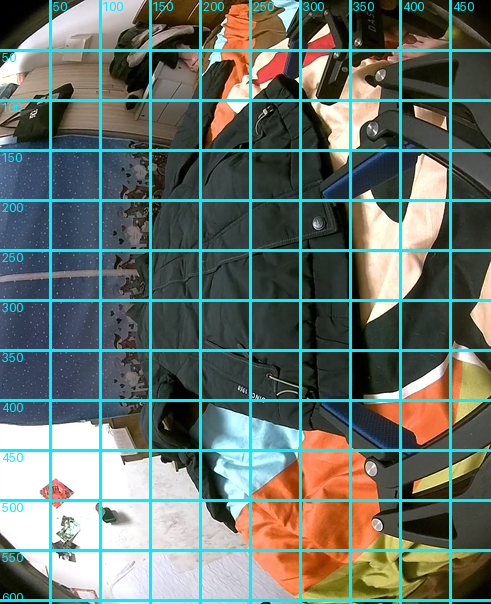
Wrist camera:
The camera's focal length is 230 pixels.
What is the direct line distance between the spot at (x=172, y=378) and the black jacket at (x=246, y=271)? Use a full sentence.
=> The actual distance between the spot at (x=172, y=378) and the black jacket at (x=246, y=271) is close to 12.5 inches.
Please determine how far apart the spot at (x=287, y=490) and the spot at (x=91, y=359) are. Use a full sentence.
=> The estimated distance from the spot at (x=91, y=359) to the spot at (x=287, y=490) is 41.5 inches.
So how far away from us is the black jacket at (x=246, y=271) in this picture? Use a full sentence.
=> The camera sees the black jacket at (x=246, y=271) at a depth of 11.9 inches.
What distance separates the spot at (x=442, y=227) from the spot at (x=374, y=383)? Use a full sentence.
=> Between the spot at (x=442, y=227) and the spot at (x=374, y=383), the distance is 6.2 inches.
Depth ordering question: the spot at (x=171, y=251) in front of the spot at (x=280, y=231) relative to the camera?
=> no
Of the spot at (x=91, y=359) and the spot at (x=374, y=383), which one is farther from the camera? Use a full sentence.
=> Of the spot at (x=374, y=383) and the spot at (x=91, y=359), the one farther from the camera is the spot at (x=91, y=359).
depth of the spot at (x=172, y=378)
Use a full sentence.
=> The spot at (x=172, y=378) is at a depth of 18.4 inches.
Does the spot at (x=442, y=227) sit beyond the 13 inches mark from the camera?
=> no
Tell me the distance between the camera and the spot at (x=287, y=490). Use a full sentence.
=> The spot at (x=287, y=490) has a depth from the camera of 10.1 inches.
